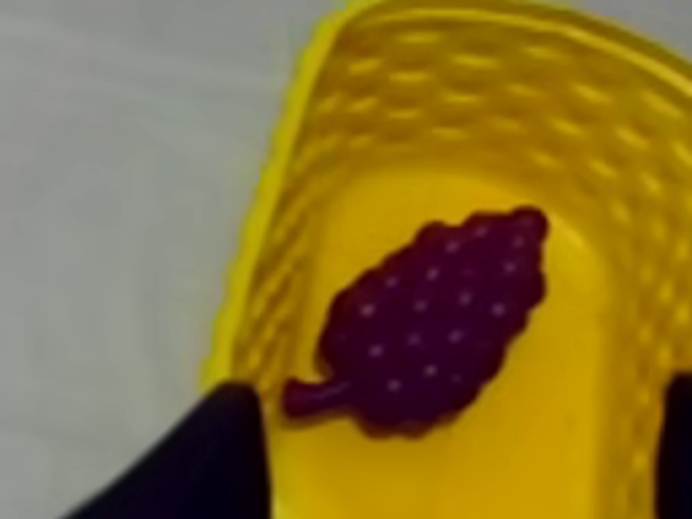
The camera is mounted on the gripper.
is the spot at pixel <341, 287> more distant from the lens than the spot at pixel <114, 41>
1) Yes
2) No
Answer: 2) No
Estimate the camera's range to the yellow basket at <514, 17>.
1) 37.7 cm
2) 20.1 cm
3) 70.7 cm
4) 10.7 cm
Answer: 1) 37.7 cm
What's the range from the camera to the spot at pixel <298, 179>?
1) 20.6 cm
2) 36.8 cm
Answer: 2) 36.8 cm
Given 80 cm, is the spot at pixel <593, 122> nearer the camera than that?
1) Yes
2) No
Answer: 1) Yes
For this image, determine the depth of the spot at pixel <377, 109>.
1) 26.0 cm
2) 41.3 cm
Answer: 2) 41.3 cm
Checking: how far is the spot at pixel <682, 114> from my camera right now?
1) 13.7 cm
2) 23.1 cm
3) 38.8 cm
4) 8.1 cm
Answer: 3) 38.8 cm
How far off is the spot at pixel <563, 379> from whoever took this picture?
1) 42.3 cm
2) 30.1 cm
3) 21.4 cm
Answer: 1) 42.3 cm
